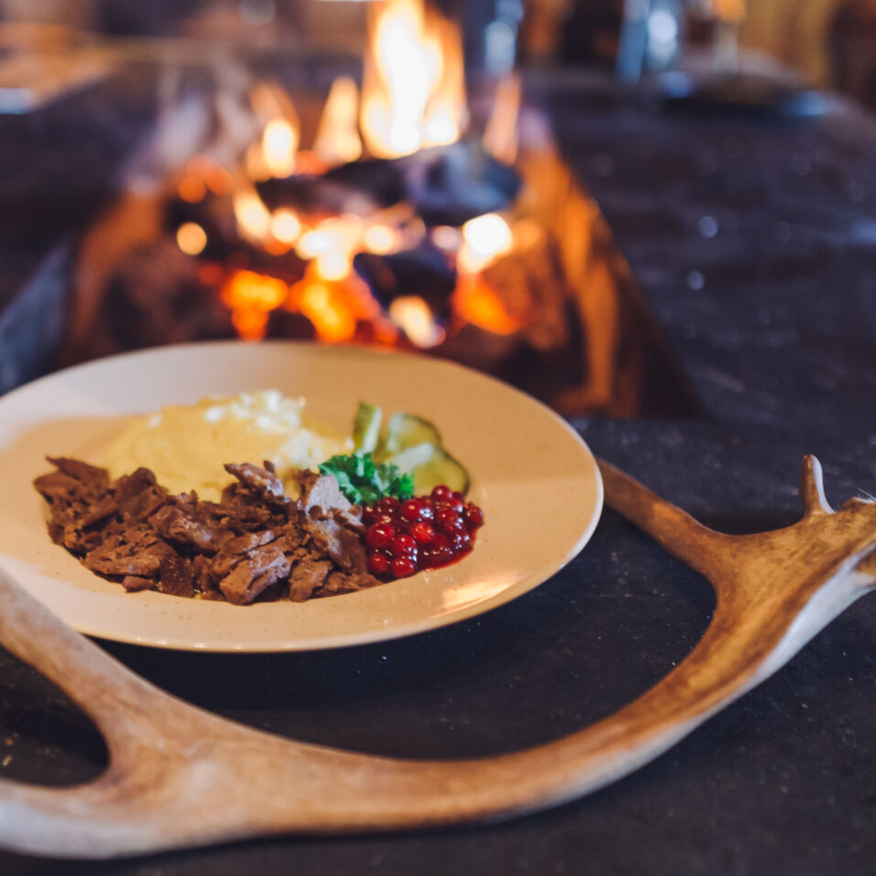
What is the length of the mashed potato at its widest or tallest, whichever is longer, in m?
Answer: I'd say 0.107 m.
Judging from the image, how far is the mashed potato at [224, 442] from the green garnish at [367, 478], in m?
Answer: Roughly 0.065 m in a straight line.
